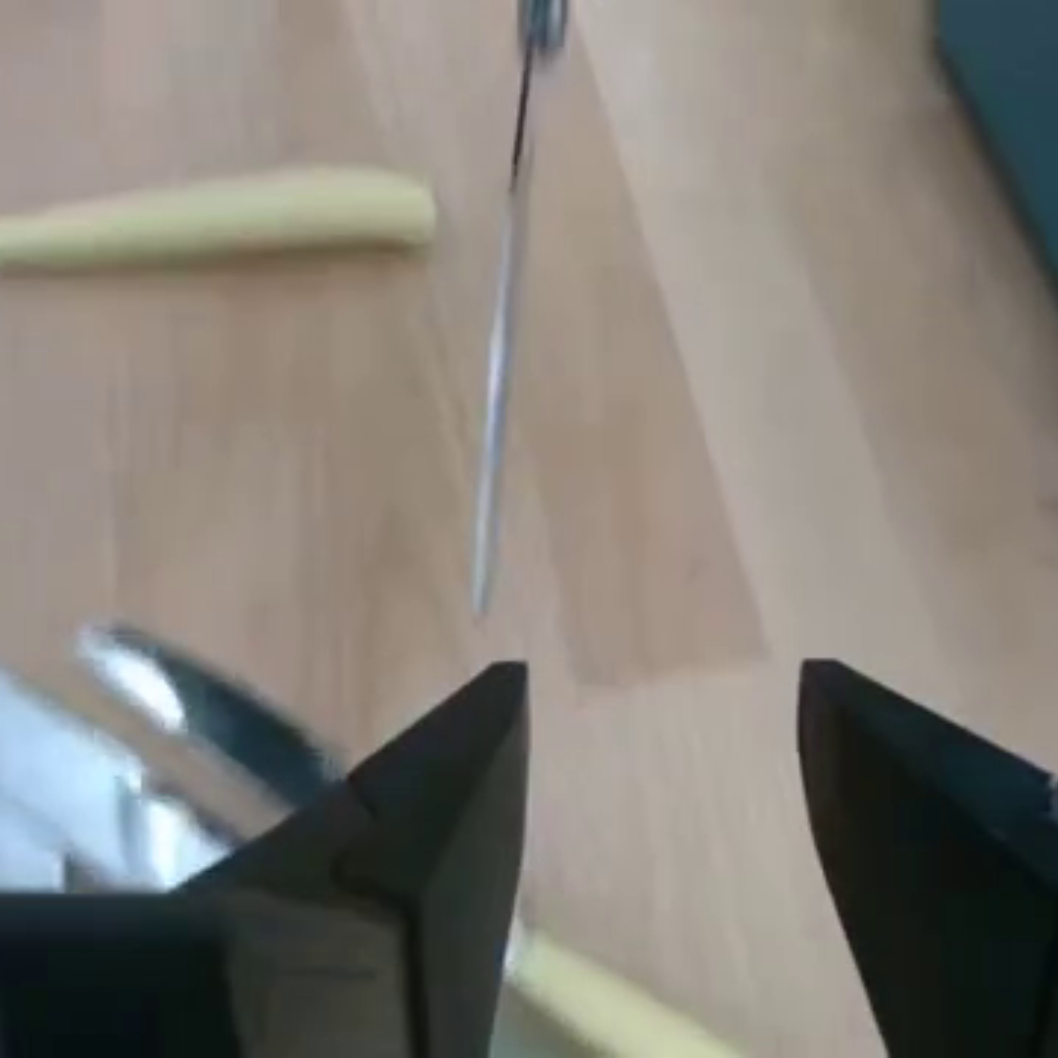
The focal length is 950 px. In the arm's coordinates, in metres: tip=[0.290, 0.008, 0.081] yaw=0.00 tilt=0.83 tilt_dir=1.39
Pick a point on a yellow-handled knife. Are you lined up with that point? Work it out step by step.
Yellow-handled knife: pixel (301, 207)
Spot straight below the gripper: (530, 824)
Gap right in the image ≈ -0.062 m
Gap up in the image ≈ 0.145 m
Image right, in the arm's axes = (cos(yaw), sin(yaw)) = (cos(0.00), sin(0.00)) = (1.000, 0.000)
Image up, in the arm's axes = (-sin(yaw), cos(yaw)) = (0.000, 1.000)
Move = gap right × image right + gap up × image up = -0.062 × (1.000, 0.000) + 0.145 × (0.000, 1.000) = (-0.062, 0.145) m
New position = tip + move = (0.290, 0.008) + (-0.062, 0.145) = (0.228, 0.153) m
Distance to move = √((-0.062)² + 0.145²) = 0.158 m
Lined up (within 0.02 m)? 0.158 ≥ 0.02, so no
